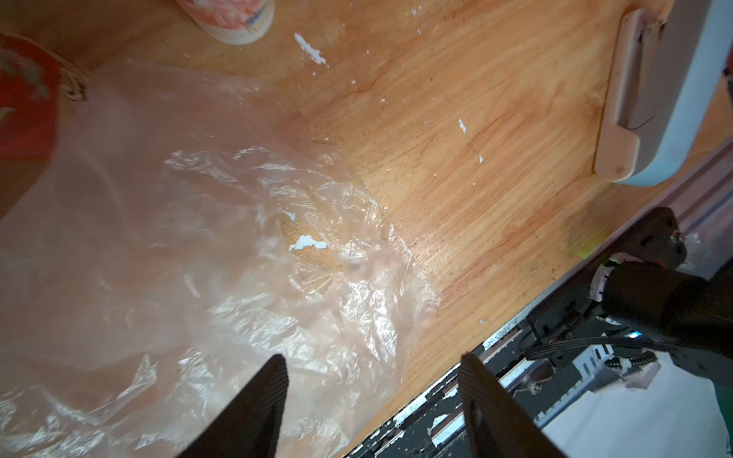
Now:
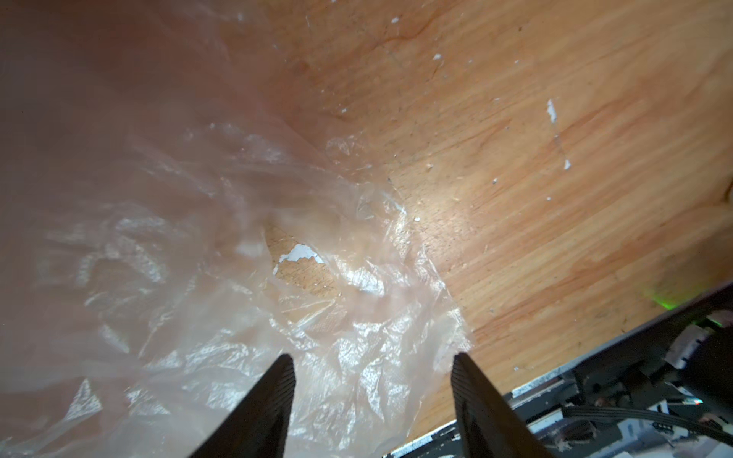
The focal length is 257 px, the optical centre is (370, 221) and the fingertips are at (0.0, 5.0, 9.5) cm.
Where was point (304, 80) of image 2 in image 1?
[300, 122]
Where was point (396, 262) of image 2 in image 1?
[375, 238]
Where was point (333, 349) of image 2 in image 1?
[335, 303]
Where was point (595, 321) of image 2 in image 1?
[531, 273]
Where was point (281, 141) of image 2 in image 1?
[287, 158]
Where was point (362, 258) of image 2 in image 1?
[349, 234]
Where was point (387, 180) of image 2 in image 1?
[361, 182]
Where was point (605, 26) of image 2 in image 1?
[483, 73]
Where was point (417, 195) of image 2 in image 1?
[383, 190]
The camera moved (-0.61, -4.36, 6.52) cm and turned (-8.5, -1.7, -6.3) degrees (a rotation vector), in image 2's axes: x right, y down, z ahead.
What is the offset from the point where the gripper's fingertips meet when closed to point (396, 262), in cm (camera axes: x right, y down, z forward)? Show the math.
Same point in image 1: (375, 238)
Lens distortion: small
Without the rotation = (375, 238) rotated by (8.5, 1.7, 6.3) degrees = (383, 201)
Parallax in y = 201 - 262 = -61 px
Pixels from centre = 201 - 221 = -20 px
Depth = (focal length * move down - pixels from centre * move ahead) / parallax = (257 * (-4.36) - (-20) * 6.52) / (-61) = (-1120.52 - (-130.4)) / (-61) = -990.12 / (-61) = 16.2 cm
Right of the camera ~ 1.6 cm
Down from the camera ~ 2.4 cm
Offset = (right, down, depth) - fingertips = (1.6, 2.4, 16.2) - (0.0, 5.0, 9.5) = (1.6, -2.6, 6.7) cm
Between the fingers? no
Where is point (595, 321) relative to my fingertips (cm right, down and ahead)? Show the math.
Same point in image 1: (531, 273)
Lens distortion: small
Without the rotation = (531, 273) rotated by (8.5, 1.7, 6.3) degrees = (533, 252)
Parallax in y = 252 - 321 = -69 px
Pixels from centre = 252 - 221 = 31 px
Depth = (focal length * move down - pixels from centre * move ahead) / parallax = (257 * (-4.36) - 31 * 6.52) / (-69) = (-1120.52 - 202.12) / (-69) = -1322.64 / (-69) = 19.2 cm
Right of the camera ~ 16.8 cm
Down from the camera ~ 7.0 cm
Offset = (right, down, depth) - fingertips = (16.8, 7.0, 19.2) - (0.0, 5.0, 9.5) = (16.8, 2.0, 9.7) cm
Between the fingers? no
